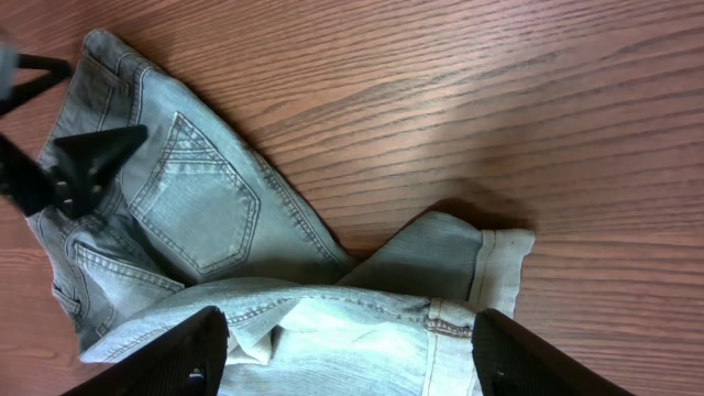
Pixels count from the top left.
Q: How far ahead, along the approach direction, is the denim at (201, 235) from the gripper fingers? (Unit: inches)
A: 9.2
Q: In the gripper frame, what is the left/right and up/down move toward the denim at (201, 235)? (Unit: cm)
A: left: 14.8, then down: 11.1
